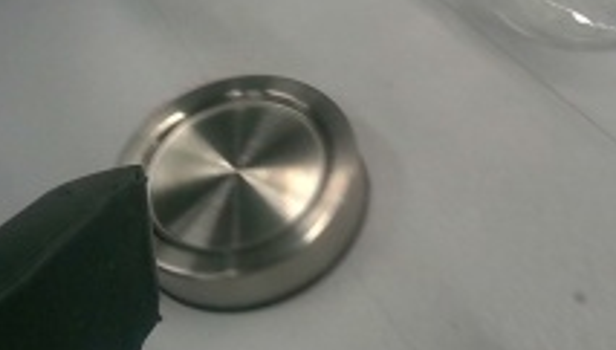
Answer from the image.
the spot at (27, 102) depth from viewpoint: 24 centimeters
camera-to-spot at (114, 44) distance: 26 centimeters
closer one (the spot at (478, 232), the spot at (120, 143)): the spot at (478, 232)
